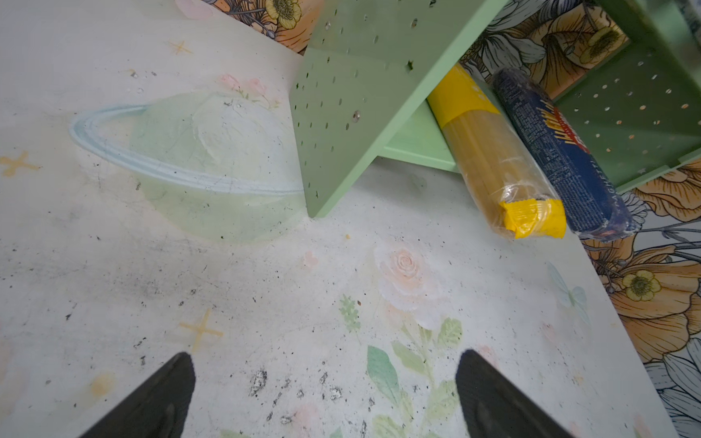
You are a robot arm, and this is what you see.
(1) Depth reading at the surface at (617,217)?
Solution: 0.333 m
(2) Guess how far the surface at (527,67) is from the lens.
Solution: 0.521 m
(3) Calculate the distance from the surface at (268,16) to the surface at (487,244).
Solution: 0.515 m
